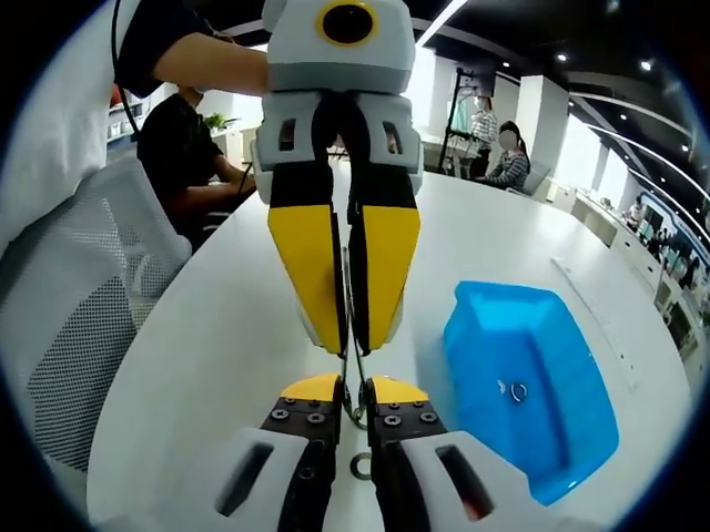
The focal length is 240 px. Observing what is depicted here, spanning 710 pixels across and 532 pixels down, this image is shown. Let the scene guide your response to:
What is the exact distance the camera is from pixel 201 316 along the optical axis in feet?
0.573

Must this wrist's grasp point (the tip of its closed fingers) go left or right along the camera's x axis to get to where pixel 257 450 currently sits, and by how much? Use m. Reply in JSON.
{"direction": "left", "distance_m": 0.032}

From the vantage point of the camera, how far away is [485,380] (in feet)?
0.355

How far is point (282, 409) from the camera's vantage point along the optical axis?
0.238 feet

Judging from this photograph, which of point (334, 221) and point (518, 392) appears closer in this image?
point (334, 221)

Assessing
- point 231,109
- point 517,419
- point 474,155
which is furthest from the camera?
point 231,109

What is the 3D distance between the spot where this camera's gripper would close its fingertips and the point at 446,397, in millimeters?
69

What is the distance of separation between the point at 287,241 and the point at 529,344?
0.233 m

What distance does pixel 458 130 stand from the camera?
57.55 inches

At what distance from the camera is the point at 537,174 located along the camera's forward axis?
146.8 centimetres

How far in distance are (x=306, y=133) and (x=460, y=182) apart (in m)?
0.689

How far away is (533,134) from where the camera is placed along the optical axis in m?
2.498

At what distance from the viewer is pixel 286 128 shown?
0.088 metres

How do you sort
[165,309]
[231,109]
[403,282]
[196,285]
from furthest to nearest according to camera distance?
[231,109], [196,285], [165,309], [403,282]

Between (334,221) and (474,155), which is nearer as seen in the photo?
(334,221)

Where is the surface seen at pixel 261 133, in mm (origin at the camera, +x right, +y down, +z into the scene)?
(-42, -61, 85)

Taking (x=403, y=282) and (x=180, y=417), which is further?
(x=180, y=417)

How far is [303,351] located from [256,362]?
36 mm

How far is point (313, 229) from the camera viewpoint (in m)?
0.070

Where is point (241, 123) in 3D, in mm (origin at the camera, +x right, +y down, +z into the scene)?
(-1992, -2554, 3110)

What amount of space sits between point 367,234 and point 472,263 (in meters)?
0.254

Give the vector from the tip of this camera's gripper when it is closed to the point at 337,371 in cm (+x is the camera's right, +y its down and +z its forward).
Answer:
(-1.7, 0.9, 2.9)

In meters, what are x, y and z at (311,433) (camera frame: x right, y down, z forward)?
(-0.015, 0.052, 0.061)

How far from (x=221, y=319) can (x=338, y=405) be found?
14.4 centimetres

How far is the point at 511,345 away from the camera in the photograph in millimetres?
176

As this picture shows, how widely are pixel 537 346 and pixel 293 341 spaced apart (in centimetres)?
22.6

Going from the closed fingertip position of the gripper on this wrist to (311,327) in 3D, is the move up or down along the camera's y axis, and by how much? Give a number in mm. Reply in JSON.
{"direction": "up", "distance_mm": 45}
